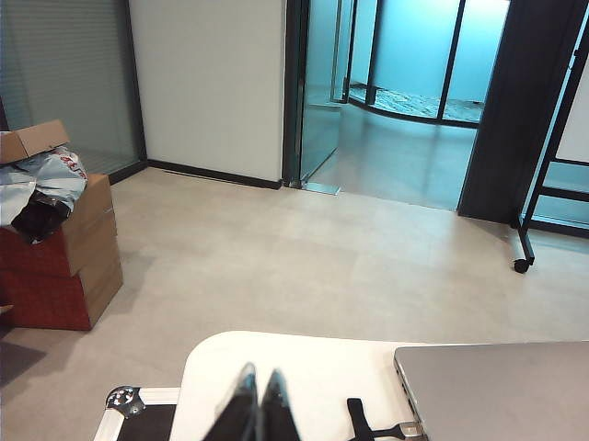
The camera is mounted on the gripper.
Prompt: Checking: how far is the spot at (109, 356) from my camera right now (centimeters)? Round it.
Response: 131 cm.

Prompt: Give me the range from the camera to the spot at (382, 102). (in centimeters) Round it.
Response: 342 cm.

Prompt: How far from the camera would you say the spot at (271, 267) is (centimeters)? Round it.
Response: 180 cm.

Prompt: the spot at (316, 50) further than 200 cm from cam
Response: Yes.

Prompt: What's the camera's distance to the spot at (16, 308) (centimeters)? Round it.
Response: 137 cm.

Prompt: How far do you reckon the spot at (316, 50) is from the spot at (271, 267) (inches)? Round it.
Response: 53 in.

